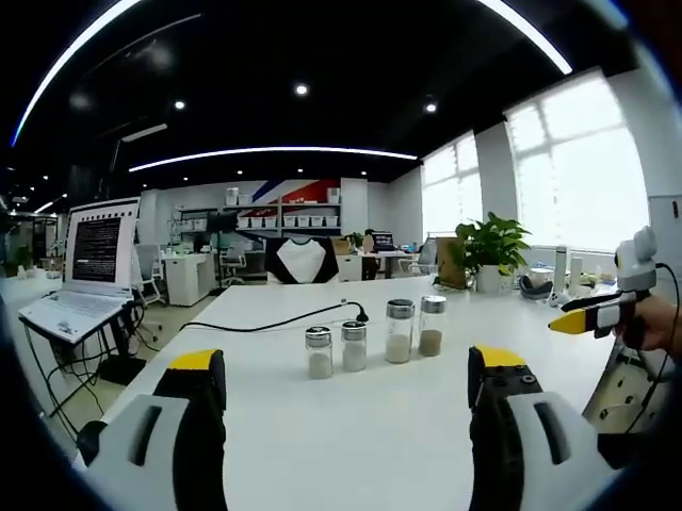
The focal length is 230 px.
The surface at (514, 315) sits 0.6 metres from the camera.
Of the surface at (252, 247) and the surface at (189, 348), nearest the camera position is the surface at (189, 348).
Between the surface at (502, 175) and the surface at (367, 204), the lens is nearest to the surface at (502, 175).
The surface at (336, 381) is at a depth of 0.3 metres.
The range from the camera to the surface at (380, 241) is 3.5 metres.
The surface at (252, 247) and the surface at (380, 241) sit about 3.1 metres from each other.
